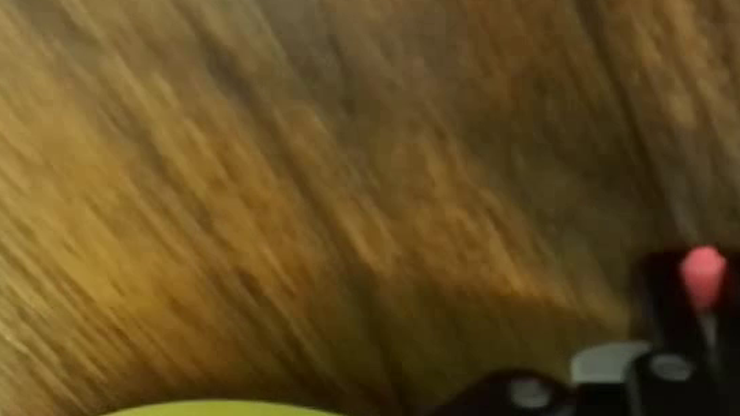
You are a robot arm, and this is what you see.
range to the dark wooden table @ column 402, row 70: 0.15m
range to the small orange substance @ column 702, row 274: 0.16m
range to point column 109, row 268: 0.18m
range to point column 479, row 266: 0.17m
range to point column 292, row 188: 0.17m
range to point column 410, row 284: 0.17m
